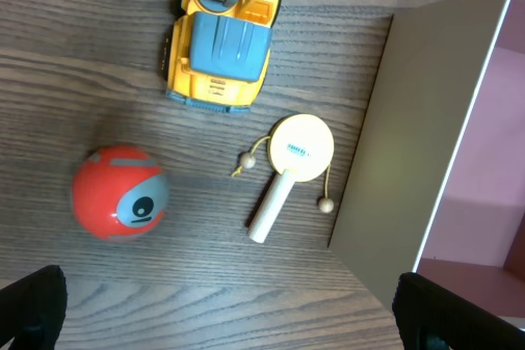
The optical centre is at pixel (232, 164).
> vector from the fingertips to the pale yellow disc toy, camera axes (x right, y down, z forward), in meters?
0.051, -0.046, 0.153
> Tell me the x, y, z offset in meters from the gripper's fingertips to the red ball, along camera axes x right, y down, z forward.
-0.060, -0.022, 0.090
